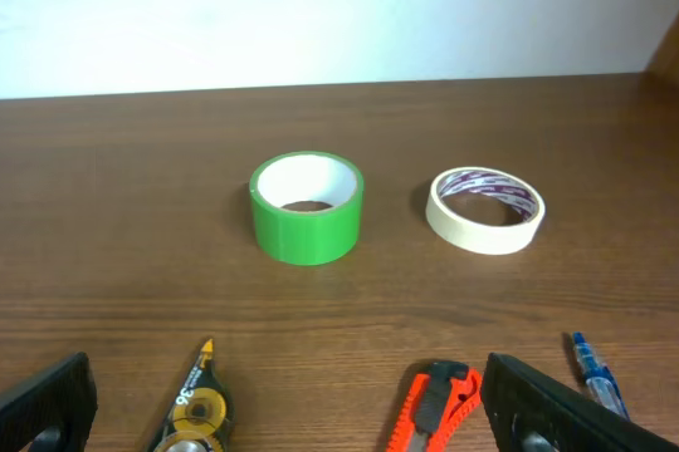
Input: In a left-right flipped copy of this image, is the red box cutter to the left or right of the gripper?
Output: Left
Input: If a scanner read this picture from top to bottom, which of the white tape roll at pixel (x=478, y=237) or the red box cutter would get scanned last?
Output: The red box cutter
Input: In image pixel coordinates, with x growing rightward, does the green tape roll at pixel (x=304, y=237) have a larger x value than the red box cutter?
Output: No
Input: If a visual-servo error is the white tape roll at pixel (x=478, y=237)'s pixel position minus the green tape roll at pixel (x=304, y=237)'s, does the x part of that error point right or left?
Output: Right
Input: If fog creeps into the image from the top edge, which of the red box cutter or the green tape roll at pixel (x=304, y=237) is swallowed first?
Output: The green tape roll
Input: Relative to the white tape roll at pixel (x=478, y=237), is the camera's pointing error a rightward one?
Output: No
